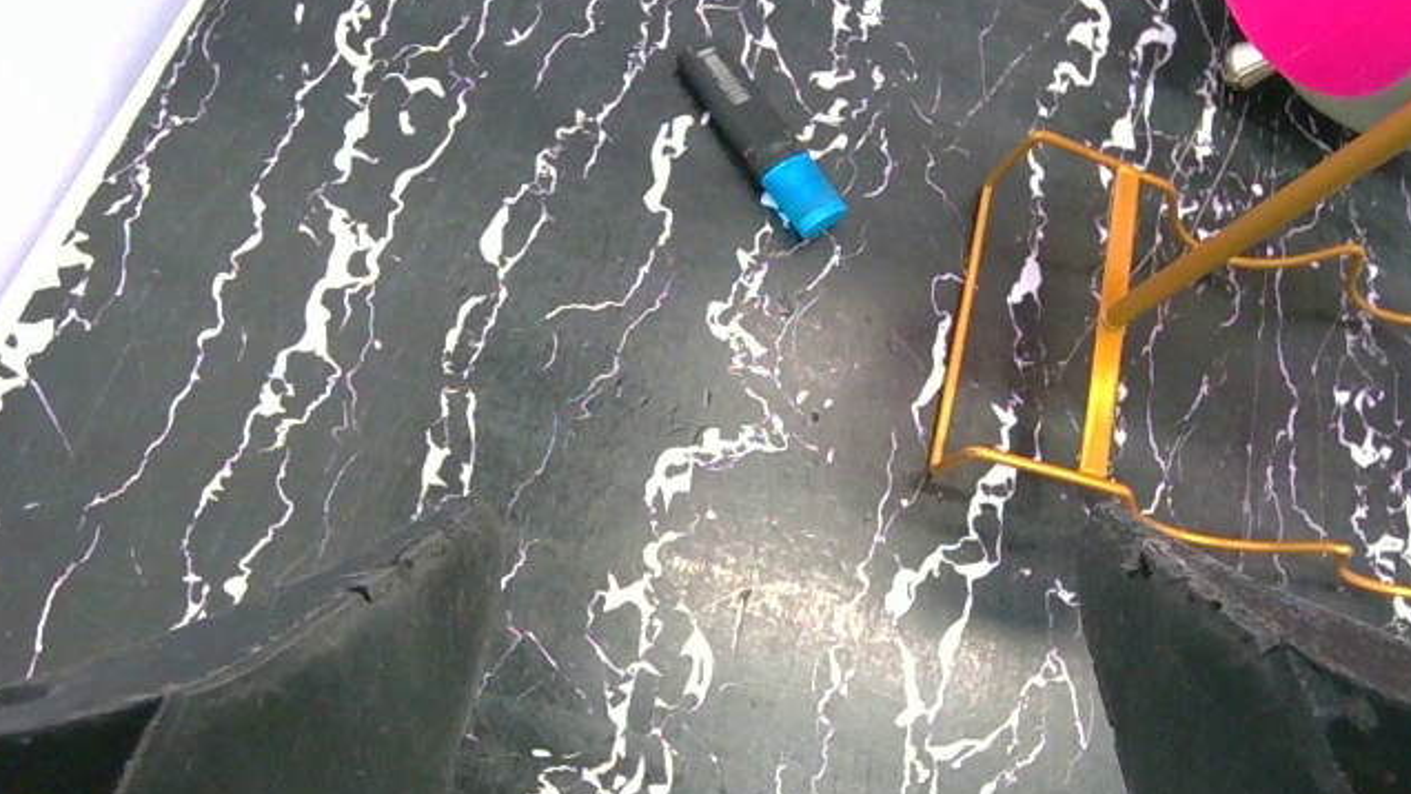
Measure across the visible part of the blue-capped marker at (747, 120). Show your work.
Actual size ≈ 10.7 cm
Edge pixels: (692, 46), (828, 227)
Apparent size = sqrt((828 - 692)^2 + (227 - 46)^2) = 226 px
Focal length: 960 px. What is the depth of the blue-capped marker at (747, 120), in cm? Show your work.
Depth = focal length * actual size / apparent size = 960 * 10.7 / 226 = 45.5 cm
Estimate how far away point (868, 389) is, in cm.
42.1
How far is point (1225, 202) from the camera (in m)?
0.500
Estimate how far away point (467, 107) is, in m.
0.418
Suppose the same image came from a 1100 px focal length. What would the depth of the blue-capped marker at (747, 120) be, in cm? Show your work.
Depth = focal length * actual size / apparent size = 1100 * 10.7 / 226 = 52.1 cm
